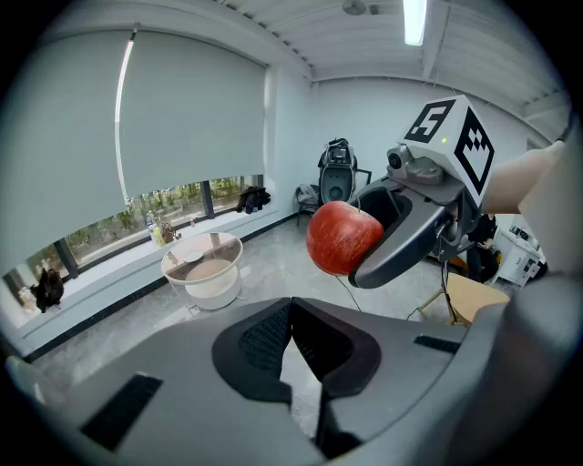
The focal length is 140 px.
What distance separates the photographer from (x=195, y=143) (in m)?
1.171

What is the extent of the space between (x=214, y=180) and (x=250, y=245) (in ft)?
3.388

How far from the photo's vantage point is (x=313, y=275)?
1457mm

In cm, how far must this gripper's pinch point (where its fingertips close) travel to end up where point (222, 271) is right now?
84.6

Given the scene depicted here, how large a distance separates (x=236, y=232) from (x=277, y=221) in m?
0.866

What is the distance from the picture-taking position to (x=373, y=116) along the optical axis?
1710 mm

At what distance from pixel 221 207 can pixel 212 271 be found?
1.374 meters

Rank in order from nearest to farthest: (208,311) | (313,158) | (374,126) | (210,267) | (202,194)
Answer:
1. (210,267)
2. (208,311)
3. (202,194)
4. (374,126)
5. (313,158)

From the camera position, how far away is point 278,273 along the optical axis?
1.462 meters

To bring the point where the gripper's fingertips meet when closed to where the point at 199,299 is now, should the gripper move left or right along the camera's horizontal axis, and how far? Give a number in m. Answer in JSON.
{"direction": "left", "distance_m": 0.742}

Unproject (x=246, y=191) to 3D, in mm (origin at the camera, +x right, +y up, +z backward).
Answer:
(-705, 634, -2013)

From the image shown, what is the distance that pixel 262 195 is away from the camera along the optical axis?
2.072 metres

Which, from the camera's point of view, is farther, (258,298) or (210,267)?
(258,298)

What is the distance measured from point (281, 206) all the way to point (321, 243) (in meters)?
2.364

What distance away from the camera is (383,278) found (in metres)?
0.089

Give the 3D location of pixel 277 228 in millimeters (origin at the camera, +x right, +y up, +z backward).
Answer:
(-263, 66, -2419)

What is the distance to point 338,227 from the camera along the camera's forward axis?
4.23 inches

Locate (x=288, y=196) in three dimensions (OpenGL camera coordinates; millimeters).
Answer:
(-73, 682, -2511)

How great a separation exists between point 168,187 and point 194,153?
18.71 inches

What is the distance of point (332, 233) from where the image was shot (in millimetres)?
109

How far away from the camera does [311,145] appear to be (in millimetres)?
2550

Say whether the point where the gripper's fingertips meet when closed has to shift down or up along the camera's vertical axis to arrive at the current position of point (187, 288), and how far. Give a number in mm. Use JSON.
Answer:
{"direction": "down", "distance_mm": 409}

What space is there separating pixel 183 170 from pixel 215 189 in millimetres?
557

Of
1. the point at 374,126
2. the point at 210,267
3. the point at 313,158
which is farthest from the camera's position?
the point at 313,158

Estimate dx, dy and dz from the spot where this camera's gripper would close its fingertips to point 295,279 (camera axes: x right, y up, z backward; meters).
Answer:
(0.027, -0.443, -1.283)

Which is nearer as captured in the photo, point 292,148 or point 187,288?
point 187,288

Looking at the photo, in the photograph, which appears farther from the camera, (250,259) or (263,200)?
(263,200)
